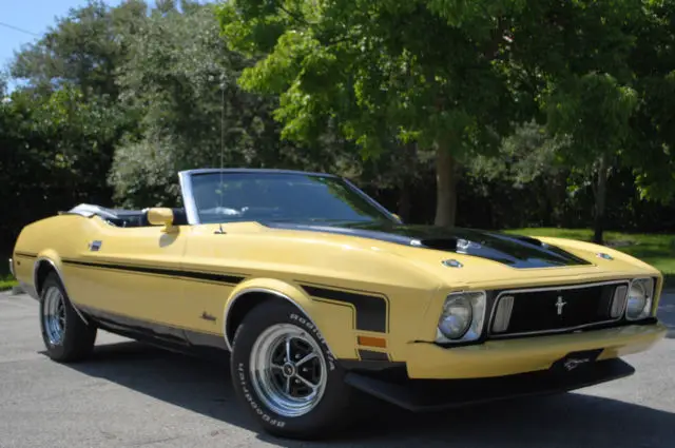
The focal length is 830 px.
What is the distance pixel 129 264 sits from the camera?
563 cm

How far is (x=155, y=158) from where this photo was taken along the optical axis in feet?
68.2

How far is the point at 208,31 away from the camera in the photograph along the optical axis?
2011 centimetres

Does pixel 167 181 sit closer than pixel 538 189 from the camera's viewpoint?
Yes

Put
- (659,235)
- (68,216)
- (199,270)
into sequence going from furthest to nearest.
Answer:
(659,235) → (68,216) → (199,270)

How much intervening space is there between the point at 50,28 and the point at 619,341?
42.0 metres

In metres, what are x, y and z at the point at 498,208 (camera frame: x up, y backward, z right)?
(0.63, -32.78, 6.37)

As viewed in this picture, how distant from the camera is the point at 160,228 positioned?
18.2 ft

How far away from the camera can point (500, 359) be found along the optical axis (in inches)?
155

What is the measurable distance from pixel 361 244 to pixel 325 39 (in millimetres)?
8716

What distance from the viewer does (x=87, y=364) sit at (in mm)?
6762

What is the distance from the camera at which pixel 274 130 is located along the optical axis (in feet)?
67.8

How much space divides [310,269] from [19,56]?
151ft

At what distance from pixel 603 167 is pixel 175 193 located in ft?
36.1

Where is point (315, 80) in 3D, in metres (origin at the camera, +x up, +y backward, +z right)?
(2.13, -12.29, -0.32)

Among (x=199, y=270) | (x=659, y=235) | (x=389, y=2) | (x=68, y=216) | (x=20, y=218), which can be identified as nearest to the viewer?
(x=199, y=270)

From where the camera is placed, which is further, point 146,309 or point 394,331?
point 146,309

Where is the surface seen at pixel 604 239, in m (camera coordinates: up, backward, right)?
(-0.50, -25.98, 8.39)

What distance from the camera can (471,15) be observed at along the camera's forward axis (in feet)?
34.7

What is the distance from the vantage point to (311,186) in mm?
6098

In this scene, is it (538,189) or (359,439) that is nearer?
(359,439)

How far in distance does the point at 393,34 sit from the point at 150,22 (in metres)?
11.3

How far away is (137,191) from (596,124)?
13.0m
